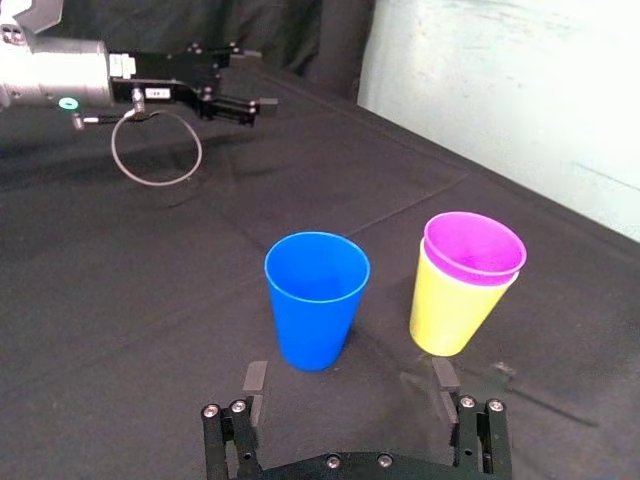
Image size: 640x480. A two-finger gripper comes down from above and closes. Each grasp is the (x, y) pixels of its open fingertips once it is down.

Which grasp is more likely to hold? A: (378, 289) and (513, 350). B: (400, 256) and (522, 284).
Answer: B

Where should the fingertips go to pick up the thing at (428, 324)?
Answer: [[402, 251], [524, 298]]

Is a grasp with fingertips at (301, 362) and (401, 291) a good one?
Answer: No

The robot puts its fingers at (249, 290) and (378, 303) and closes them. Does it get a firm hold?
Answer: Yes

